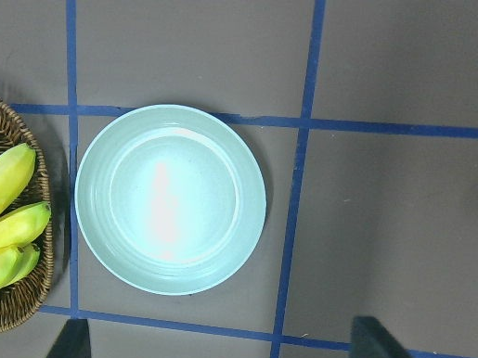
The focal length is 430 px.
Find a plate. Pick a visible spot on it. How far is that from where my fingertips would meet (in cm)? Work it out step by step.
Where the fingertips would meet: pixel (219, 326), depth ~ 15.9 cm
Plate: pixel (169, 190), depth ~ 45.3 cm
Forward = object depth - fingertip depth = 45.3 - 15.9 = 29.4 cm
Right of the fingertips ~ -3.1 cm
Down from the fingertips ~ -7.1 cm
Distance = sqrt(forward**2 + right**2 + down**2) = sqrt(29.4**2 + (-3.1)**2 + (-7.1)**2) = 30.4 cm
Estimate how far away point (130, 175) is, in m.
0.454
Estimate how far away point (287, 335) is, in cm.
48.3
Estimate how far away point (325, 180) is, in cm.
43.4
